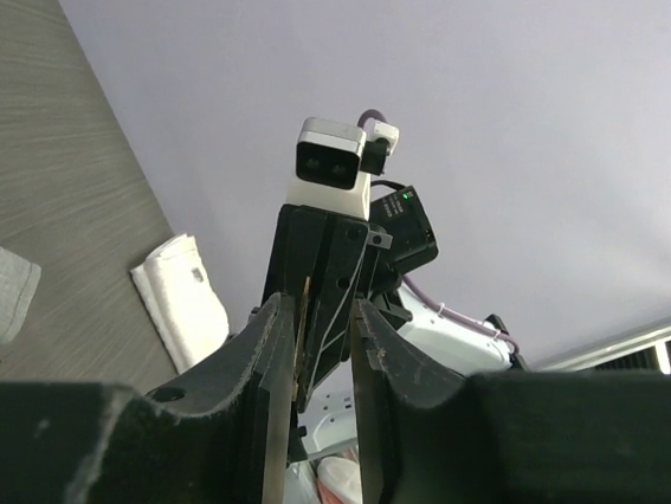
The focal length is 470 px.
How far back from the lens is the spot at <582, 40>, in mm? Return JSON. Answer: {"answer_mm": 762}
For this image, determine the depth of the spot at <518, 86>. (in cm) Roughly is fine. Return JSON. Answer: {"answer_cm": 78}
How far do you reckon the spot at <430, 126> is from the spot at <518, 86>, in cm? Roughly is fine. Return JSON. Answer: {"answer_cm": 16}
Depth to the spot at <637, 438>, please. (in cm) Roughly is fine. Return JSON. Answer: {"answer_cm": 3}
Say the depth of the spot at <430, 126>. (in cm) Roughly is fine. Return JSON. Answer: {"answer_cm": 81}
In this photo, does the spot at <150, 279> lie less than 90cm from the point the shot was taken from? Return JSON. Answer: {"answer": true}
